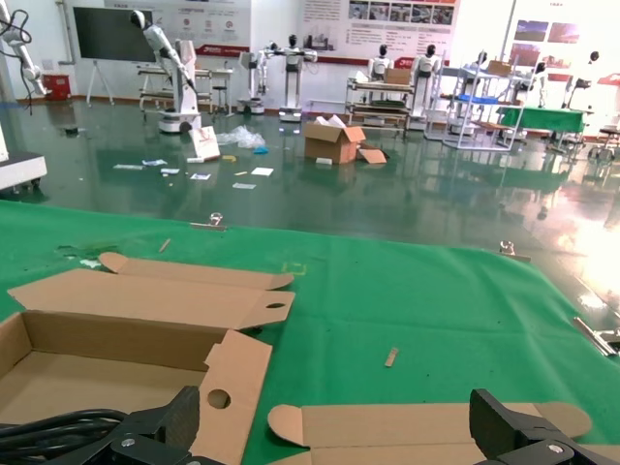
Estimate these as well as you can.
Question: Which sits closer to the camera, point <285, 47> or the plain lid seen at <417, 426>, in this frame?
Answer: The plain lid seen at <417, 426>.

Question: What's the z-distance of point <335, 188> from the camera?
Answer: 3.41m.

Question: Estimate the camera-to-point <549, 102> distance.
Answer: 5.08m.

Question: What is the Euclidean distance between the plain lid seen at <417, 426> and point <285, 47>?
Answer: 5.85m.

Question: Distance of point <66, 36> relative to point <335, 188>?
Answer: 4.93m.

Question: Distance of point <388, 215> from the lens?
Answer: 2.93m.

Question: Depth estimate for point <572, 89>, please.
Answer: 4.93m.

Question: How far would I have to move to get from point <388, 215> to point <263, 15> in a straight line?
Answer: 4.00m.

